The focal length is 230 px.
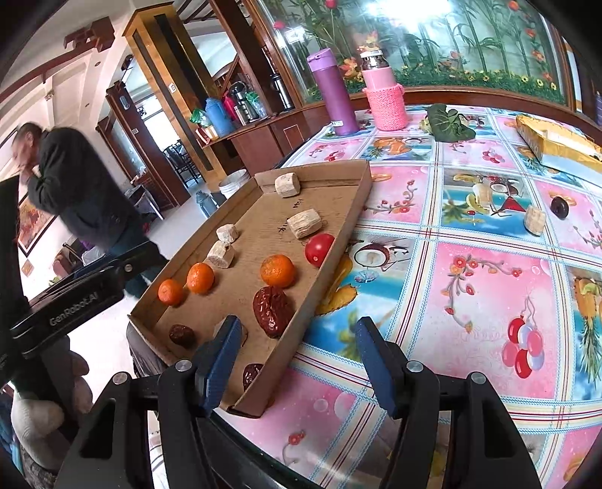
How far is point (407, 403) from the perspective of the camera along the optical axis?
5.9 centimetres

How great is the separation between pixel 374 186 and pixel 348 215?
11.5cm

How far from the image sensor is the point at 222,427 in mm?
138

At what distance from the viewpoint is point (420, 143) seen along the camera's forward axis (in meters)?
0.34

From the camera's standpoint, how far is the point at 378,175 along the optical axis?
0.997 ft

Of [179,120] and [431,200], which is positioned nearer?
[431,200]

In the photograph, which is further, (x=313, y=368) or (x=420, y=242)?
(x=420, y=242)

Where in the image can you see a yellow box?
[553,145]

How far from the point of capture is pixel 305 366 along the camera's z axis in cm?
15.6

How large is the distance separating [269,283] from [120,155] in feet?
17.17

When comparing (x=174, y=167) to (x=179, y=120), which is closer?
(x=179, y=120)

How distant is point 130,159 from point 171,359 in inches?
201.48

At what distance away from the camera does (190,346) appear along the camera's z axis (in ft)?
0.67

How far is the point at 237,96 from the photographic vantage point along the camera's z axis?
1.49 meters

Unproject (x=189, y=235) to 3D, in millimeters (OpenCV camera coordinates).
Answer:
(-1212, -266, 2369)

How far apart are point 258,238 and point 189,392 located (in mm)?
239

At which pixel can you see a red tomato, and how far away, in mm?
(319, 248), 202 mm

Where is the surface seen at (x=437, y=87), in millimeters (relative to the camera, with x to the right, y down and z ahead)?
(736, -907, 795)

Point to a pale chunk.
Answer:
(535, 220)

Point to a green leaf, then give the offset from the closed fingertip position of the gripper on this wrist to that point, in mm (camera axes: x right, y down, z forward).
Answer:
(450, 122), offset (279, -288, 171)

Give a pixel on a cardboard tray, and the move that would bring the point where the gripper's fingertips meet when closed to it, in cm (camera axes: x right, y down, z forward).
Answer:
(346, 222), offset (4.4, -7.0, 7.6)

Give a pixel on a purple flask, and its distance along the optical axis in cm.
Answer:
[333, 92], 41.7 cm

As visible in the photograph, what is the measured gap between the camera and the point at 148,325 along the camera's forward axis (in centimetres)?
24.2
